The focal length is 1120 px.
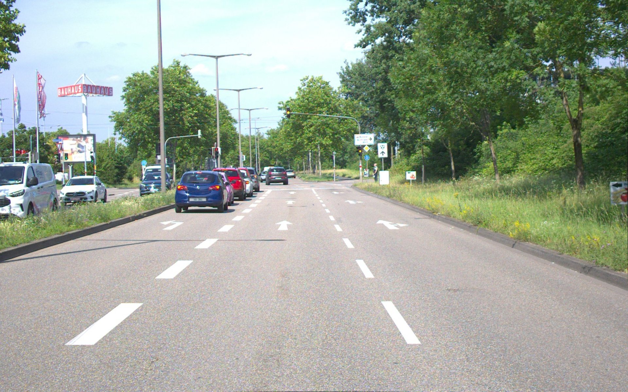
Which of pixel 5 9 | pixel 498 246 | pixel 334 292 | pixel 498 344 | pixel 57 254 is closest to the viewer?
pixel 498 344

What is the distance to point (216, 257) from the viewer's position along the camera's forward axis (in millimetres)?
19558

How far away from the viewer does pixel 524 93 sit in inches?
1409

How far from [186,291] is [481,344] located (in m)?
5.32

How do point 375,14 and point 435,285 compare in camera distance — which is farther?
point 375,14

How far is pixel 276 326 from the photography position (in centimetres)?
1113

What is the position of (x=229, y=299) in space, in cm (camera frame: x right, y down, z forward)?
(-98, 128, 1339)

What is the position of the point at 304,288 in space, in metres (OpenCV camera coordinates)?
(-0.10, 1.25, 14.67)

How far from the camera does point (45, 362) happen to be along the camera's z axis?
352 inches

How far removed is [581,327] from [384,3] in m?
59.0

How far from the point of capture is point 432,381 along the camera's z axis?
8.21 meters

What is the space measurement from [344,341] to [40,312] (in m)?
3.79

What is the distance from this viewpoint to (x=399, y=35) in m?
67.5

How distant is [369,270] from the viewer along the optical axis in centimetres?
1695

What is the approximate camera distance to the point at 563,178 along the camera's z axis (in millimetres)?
39591

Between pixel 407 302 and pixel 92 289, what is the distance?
4.15m

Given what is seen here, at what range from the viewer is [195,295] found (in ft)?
45.2

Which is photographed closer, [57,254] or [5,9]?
[57,254]

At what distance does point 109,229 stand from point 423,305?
641 inches

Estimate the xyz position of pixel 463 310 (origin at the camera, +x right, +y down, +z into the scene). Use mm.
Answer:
(1670, 1297, 12353)

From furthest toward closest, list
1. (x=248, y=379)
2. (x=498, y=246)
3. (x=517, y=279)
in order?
(x=498, y=246)
(x=517, y=279)
(x=248, y=379)

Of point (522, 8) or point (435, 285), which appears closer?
point (435, 285)

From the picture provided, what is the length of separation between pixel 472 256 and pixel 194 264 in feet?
16.0
